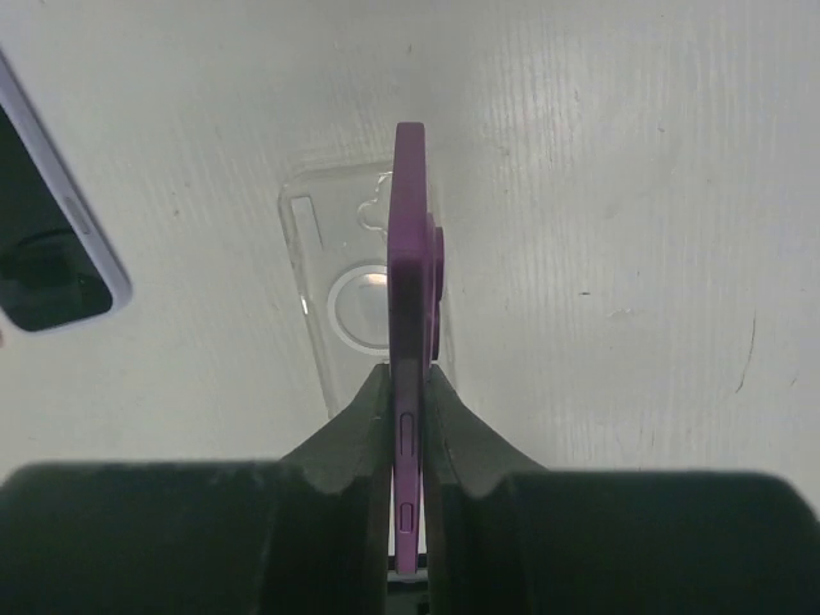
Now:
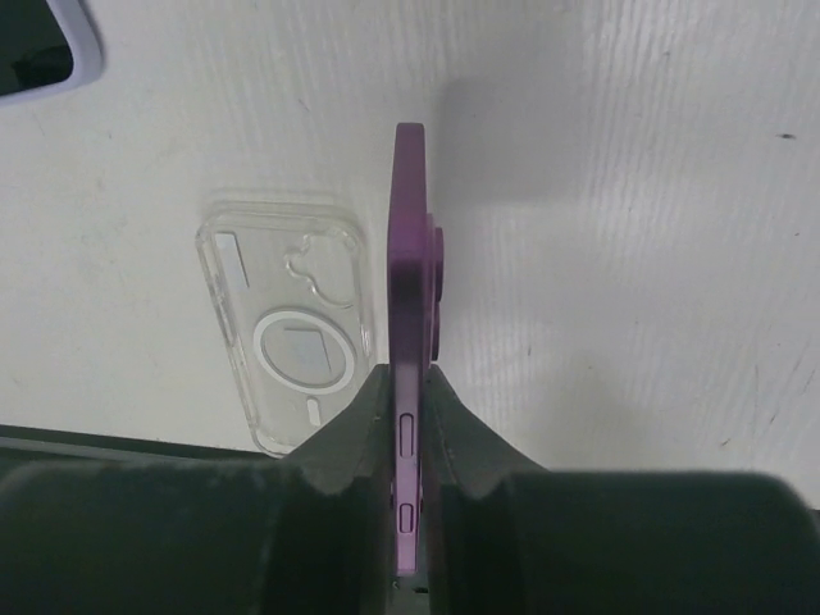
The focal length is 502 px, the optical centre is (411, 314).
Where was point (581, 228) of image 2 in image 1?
[475, 361]
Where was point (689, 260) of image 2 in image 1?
[551, 372]
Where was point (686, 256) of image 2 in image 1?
[548, 370]
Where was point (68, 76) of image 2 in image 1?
[107, 308]
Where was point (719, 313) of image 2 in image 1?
[580, 403]
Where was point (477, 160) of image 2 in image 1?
hidden
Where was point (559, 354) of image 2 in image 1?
hidden
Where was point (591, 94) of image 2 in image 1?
[462, 282]
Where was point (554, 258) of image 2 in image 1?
[462, 382]
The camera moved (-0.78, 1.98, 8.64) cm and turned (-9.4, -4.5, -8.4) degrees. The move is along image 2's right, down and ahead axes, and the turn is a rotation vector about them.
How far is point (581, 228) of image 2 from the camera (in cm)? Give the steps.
Match in image 1: (475, 361)
Lens distortion: small
Corrected for the turn = (475, 361) rotated by (9.4, 4.5, 8.4) degrees = (514, 291)
Disparity in x = 514 - 581 = -67 px
Pixels from centre = 514 - 411 = 103 px
Depth = (focal length * move right - pixels from centre * move ahead) / disparity = (502 * (-0.78) - 103 * 8.64) / (-67) = (-391.56 - 889.92) / (-67) = -1281.48 / (-67) = 19.1 cm
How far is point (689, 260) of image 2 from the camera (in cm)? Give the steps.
Match in image 1: (551, 372)
Lens distortion: small
Corrected for the turn = (551, 372) rotated by (9.4, 4.5, 8.4) degrees = (589, 313)
Disparity in x = 589 - 689 = -100 px
Pixels from centre = 589 - 411 = 178 px
Depth = (focal length * move right - pixels from centre * move ahead) / disparity = (502 * (-0.78) - 178 * 8.64) / (-100) = (-391.56 - 1537.92) / (-100) = -1929.48 / (-100) = 19.3 cm
